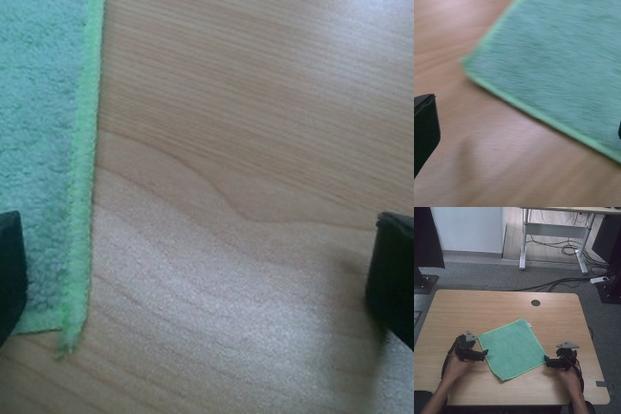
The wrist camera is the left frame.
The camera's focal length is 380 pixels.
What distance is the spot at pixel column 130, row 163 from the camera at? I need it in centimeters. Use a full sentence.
The z-distance from the camera to the spot at pixel column 130, row 163 is 11.5 centimetres.
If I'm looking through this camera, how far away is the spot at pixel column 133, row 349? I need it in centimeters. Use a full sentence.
The camera is separated from the spot at pixel column 133, row 349 by 9.1 centimetres.
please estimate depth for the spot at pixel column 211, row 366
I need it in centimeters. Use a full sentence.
Seen from the camera, the spot at pixel column 211, row 366 lies at a depth of 9.1 centimetres.
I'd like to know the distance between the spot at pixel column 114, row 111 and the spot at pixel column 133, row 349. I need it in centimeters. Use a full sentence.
A string stretched from the spot at pixel column 114, row 111 to the spot at pixel column 133, row 349 would measure 7.6 centimetres.
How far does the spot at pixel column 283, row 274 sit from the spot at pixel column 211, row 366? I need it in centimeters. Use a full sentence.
Taking depth into account, the spot at pixel column 211, row 366 and the spot at pixel column 283, row 274 are 3.1 centimetres apart.
